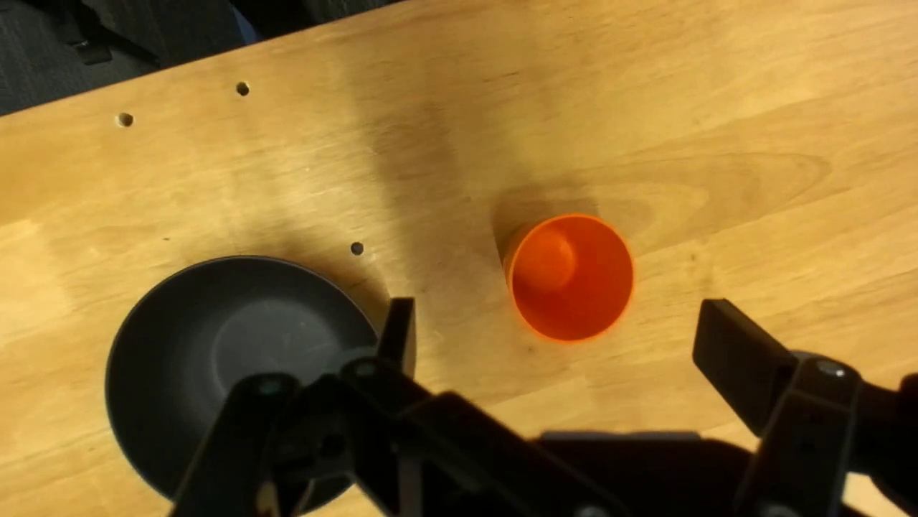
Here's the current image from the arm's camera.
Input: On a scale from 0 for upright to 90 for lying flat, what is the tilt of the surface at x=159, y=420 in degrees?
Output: 24 degrees
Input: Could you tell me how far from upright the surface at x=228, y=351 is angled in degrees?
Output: 88 degrees
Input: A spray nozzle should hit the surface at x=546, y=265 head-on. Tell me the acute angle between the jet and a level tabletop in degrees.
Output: 87 degrees
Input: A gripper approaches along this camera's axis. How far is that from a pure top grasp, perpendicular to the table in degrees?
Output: 9 degrees
